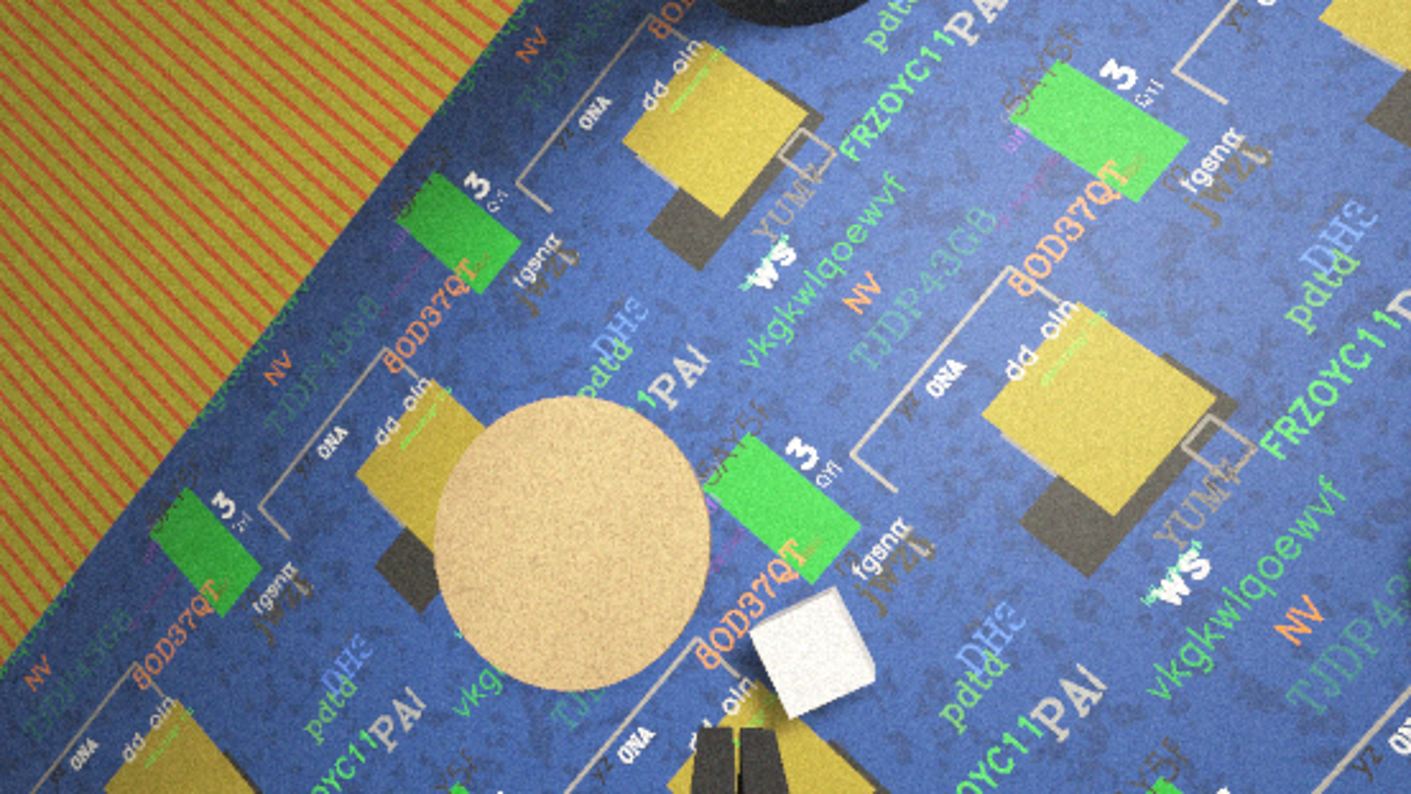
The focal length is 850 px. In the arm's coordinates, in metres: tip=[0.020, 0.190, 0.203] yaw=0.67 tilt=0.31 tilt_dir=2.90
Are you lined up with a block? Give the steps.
Block: at (812, 652)
Where the gripper would land: (794, 652)
Gap right in the image ≈ 0.006 m
Gap up in the image ≈ 0.001 m
Image right, in the arm's axes = (cos(yaw), sin(yaw)) = (cos(0.67), sin(0.67)) = (0.784, 0.621)
Image up, in the arm's axes = (-sin(yaw), cos(yaw)) = (-0.621, 0.784)
Move = gap right × image right + gap up × image up = 0.006 × (0.784, 0.621) + 0.001 × (-0.621, 0.784) = (0.004, 0.005) m
Goal = tip + move = (0.020, 0.190) + (0.004, 0.005) = (0.024, 0.195) m
Length of the move = √(0.004² + 0.005²) = 0.006 m
Lined up (within 0.02 m)? 0.006 < 0.02, so yes
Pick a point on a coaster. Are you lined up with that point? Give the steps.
Coaster: at (572, 542)
Where the gripper would land: (794, 652)
Gap right in the image ≈ -0.081 m
Gap up in the image ≈ 0.028 m
Image right, in the arm's axes = (cos(yaw), sin(yaw)) = (cos(0.67), sin(0.67)) = (0.784, 0.621)
Image up, in the arm's axes = (-sin(yaw), cos(yaw)) = (-0.621, 0.784)
Move = gap right × image right + gap up × image up = -0.081 × (0.784, 0.621) + 0.028 × (-0.621, 0.784) = (-0.081, -0.028) m
Goal = tip + move = (0.020, 0.190) + (-0.081, -0.028) = (-0.061, 0.162) m
Length of the move = √((-0.081)² + (-0.028)²) = 0.086 m
Lined up (within 0.02 m)? 0.086 ≥ 0.02, so no
